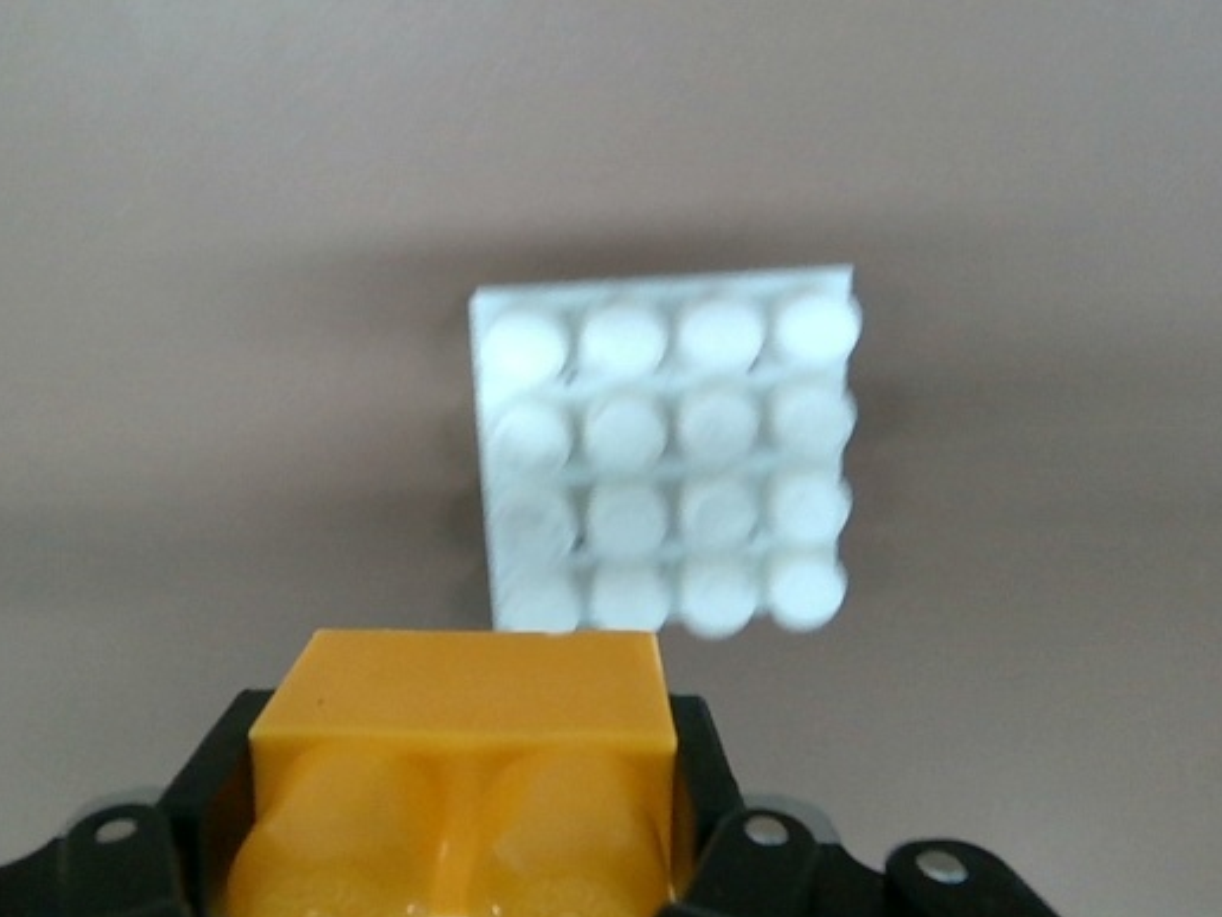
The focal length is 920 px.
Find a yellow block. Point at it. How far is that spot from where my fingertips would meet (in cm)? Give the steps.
Where the fingertips would meet: pixel (470, 734), depth ~ 16.4 cm
Yellow block: pixel (451, 778), depth ~ 13.1 cm
Ahead = object depth - fingertip depth = 13.1 - 16.4 = -3.3 cm
Right of the fingertips ~ -0.1 cm
Down from the fingertips ~ -0.6 cm
Straight-line distance = sqrt(ahead**2 + right**2 + down**2) = sqrt((-3.3)**2 + (-0.1)**2 + (-0.6)**2) = 3.4 cm
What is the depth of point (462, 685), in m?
0.148
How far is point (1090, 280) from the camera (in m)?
0.321
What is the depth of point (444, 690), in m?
0.146
